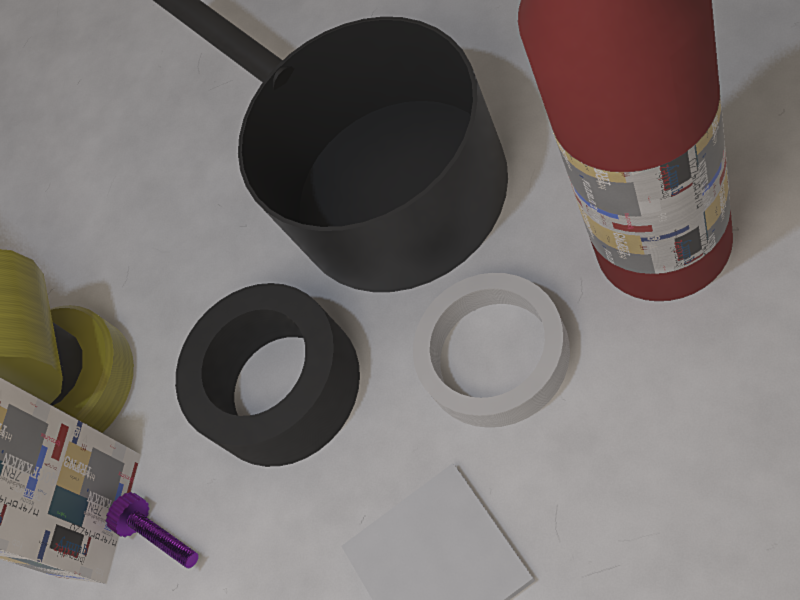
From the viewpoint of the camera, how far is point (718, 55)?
2.320 ft

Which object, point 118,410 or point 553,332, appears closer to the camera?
point 553,332

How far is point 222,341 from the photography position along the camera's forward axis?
694 mm

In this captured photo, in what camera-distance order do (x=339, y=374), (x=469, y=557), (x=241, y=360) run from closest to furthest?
(x=469, y=557) → (x=339, y=374) → (x=241, y=360)

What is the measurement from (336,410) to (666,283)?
0.743 feet

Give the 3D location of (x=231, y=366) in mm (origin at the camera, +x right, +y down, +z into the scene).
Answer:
(-119, 47, 712)

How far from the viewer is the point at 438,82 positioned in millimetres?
740

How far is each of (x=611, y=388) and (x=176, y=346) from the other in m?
0.325

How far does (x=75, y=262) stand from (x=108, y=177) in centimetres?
8.1

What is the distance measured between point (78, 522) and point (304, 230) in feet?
0.795

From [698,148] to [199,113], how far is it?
47.5cm

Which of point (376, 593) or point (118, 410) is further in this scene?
point (118, 410)

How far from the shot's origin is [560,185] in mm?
704

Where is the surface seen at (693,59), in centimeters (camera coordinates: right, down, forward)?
(13.3, -10.9, 45.4)

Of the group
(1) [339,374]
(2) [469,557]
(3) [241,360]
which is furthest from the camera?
(3) [241,360]

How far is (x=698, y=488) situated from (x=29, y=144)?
0.649 m

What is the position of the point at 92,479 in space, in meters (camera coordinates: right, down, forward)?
(-0.205, 0.120, 0.671)

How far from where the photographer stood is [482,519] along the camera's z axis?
611 mm

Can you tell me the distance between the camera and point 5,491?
0.596 m

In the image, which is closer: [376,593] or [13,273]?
[376,593]

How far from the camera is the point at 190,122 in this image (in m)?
0.850

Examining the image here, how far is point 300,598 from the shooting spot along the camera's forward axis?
63.5 centimetres

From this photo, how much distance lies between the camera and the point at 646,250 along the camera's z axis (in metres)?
0.583
